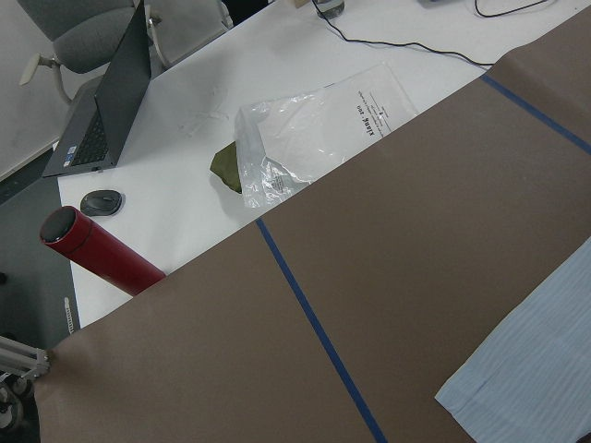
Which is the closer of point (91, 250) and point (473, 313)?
point (473, 313)

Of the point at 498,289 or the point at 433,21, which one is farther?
the point at 433,21

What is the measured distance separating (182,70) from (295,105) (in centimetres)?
41.2

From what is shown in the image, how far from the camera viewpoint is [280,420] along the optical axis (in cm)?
48.3

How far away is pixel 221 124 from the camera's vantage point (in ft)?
3.13

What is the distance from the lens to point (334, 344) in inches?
19.96

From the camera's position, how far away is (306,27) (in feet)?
3.40

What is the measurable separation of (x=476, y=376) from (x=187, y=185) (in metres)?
0.65

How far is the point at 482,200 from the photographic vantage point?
540 millimetres

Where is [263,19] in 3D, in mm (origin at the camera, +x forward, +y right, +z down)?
(1116, -84, -531)

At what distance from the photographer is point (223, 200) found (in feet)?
2.74

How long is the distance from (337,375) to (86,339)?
15.09 inches

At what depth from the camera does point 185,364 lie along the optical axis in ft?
1.83

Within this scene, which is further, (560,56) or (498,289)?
(560,56)

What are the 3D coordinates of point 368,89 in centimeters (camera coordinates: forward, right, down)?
(85.4, 14.5, -26.9)

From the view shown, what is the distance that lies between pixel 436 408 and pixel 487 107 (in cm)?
41.5

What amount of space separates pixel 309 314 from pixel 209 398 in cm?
15.9

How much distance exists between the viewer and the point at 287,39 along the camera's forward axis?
3.397 feet

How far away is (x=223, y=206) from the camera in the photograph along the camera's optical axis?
82.6 cm

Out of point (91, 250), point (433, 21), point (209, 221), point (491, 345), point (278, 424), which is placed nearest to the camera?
point (491, 345)

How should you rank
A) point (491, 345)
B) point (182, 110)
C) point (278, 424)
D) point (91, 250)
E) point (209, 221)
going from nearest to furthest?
point (491, 345) → point (278, 424) → point (91, 250) → point (209, 221) → point (182, 110)

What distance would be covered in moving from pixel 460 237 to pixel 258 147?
16.82 inches

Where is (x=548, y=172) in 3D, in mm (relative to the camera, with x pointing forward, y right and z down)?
(531, 313, -64)
